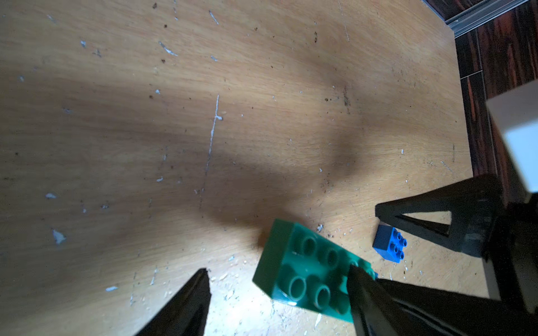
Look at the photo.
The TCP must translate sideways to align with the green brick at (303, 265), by 1.5 centimetres right.
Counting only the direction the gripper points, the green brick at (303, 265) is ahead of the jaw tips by 0.6 centimetres.
